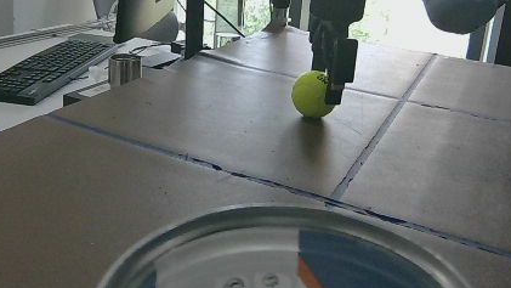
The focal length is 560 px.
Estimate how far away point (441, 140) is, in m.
0.776
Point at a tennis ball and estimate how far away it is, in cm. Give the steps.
Position in the image: (307, 95)
Edges: (306, 73), (315, 117)
Size in the image = sqrt((315 - 306)^2 + (117 - 73)^2) = 45 px
Actual size: about 6.4 cm
Depth = focal length * actual size / size in the image = 560 * 6.4 / 45 = 79.6 cm
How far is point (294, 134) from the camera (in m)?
0.755
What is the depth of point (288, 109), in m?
0.850
